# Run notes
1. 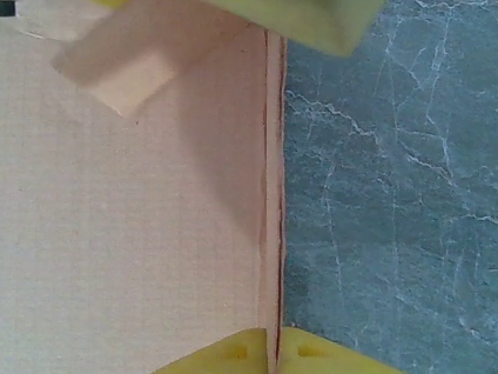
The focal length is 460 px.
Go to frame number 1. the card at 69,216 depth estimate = 127 millimetres
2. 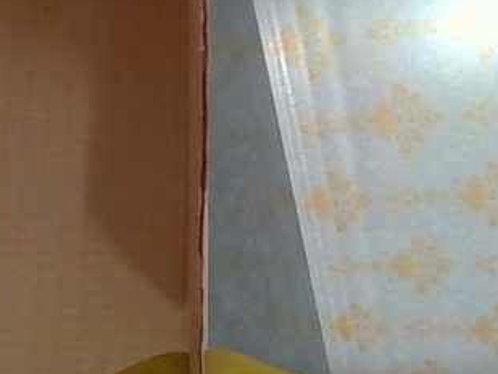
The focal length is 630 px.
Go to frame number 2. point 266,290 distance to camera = 472 millimetres
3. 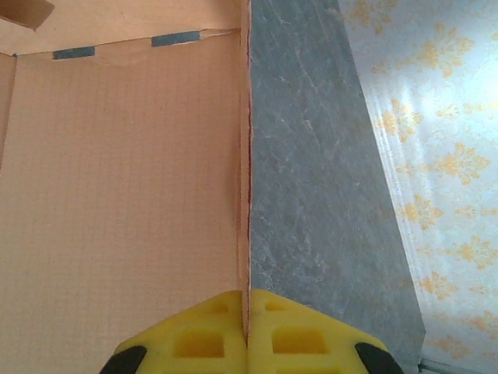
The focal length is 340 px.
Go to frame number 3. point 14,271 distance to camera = 128 millimetres
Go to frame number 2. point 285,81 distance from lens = 502 millimetres
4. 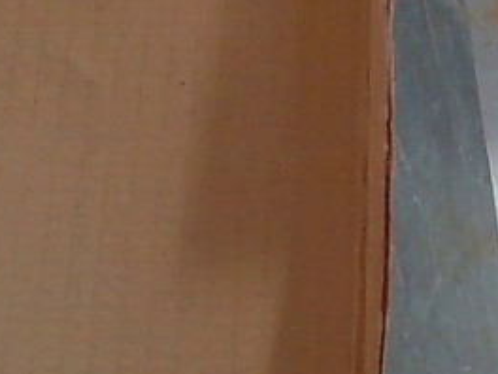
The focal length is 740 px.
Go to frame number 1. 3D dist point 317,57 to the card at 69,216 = 87 millimetres
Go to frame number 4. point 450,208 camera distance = 388 millimetres
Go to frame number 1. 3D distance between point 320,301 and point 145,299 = 47 millimetres
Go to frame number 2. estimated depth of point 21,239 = 120 millimetres
